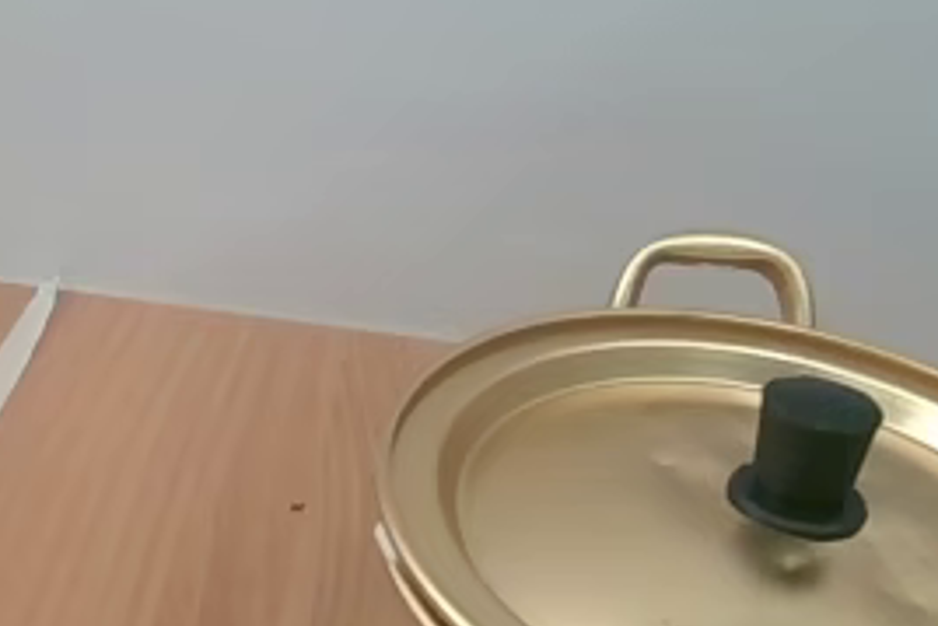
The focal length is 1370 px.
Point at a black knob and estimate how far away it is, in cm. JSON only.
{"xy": [813, 435], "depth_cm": 26.1}
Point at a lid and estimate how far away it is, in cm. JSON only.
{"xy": [859, 568], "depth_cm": 26.5}
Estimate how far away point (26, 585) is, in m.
0.360
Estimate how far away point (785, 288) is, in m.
0.360
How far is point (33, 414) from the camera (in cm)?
43.4
